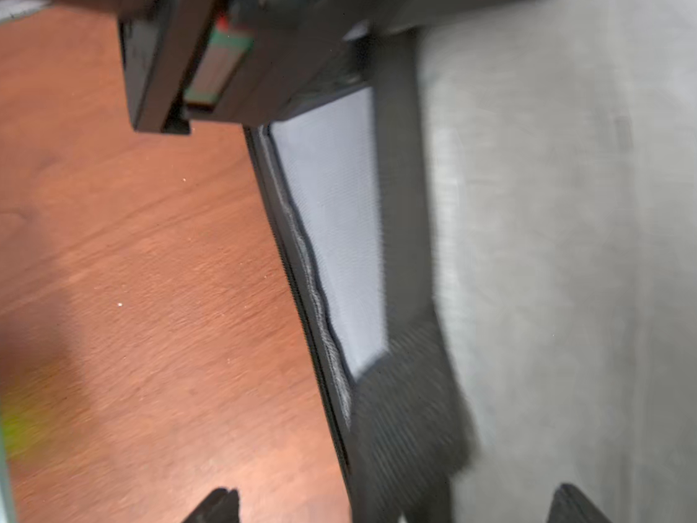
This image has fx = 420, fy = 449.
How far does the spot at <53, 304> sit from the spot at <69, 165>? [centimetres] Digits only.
8.4
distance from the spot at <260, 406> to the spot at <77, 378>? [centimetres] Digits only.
10.1
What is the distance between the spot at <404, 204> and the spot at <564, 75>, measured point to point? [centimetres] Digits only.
5.9
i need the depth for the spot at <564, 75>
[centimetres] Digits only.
11.3
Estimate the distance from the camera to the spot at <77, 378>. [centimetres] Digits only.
24.9
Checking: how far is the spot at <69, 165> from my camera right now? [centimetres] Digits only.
29.3
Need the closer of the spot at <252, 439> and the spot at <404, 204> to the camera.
spot at <404, 204>
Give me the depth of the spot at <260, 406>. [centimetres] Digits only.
23.3
